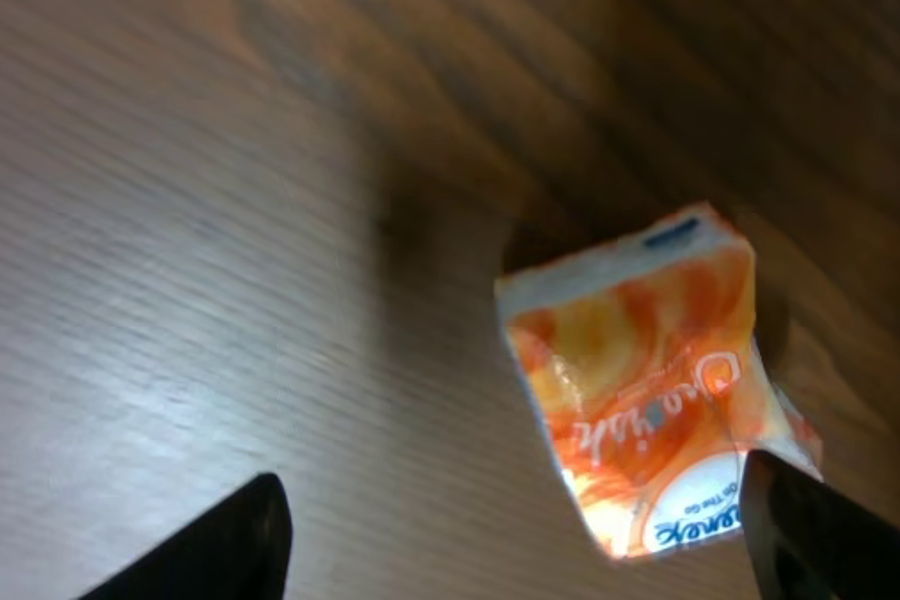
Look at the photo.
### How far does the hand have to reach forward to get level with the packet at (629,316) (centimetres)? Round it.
3cm.

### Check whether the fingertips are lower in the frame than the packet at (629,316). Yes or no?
Yes.

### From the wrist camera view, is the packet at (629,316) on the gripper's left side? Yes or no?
No.

